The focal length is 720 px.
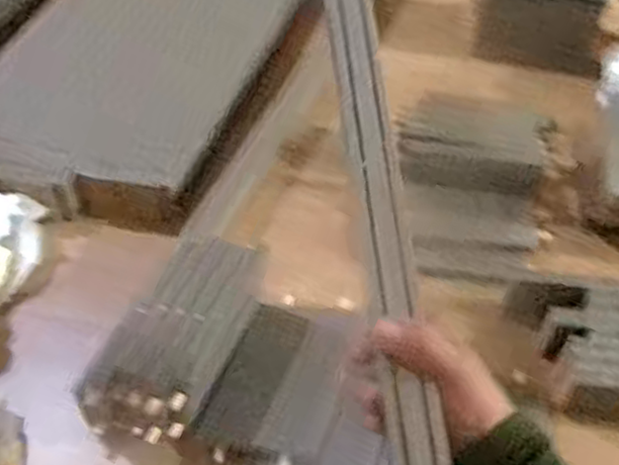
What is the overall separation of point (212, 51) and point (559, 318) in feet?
1.792

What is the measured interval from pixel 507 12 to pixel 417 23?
0.424 ft

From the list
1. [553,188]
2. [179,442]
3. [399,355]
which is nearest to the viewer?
[399,355]

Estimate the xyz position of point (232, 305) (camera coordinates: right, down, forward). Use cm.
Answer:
(-6.5, 6.3, 60.8)

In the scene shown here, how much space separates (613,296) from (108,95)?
1.989ft

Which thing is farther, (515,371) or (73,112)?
(73,112)

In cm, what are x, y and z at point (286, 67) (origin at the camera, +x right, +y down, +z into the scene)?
(-2.8, -20.7, 91.6)

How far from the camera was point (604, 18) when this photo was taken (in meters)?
0.944

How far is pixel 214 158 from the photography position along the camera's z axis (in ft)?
2.776

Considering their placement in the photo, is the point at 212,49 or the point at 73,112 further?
the point at 212,49

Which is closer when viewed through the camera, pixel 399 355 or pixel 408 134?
pixel 399 355

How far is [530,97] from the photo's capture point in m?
0.989

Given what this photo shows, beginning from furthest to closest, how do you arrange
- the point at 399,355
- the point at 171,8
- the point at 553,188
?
1. the point at 171,8
2. the point at 553,188
3. the point at 399,355

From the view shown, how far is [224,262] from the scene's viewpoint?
63.8 cm

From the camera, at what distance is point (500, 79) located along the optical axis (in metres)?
1.003

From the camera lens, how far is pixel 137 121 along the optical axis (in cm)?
88.7

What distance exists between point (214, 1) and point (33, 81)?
248 millimetres

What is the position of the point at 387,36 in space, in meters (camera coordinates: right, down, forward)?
(0.115, -0.283, 1.059)

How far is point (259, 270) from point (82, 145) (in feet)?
1.056

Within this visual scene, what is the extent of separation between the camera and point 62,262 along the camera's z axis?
768mm

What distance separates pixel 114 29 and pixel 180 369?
0.484 m

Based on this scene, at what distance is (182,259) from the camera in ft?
2.091

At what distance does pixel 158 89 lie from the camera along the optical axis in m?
0.902
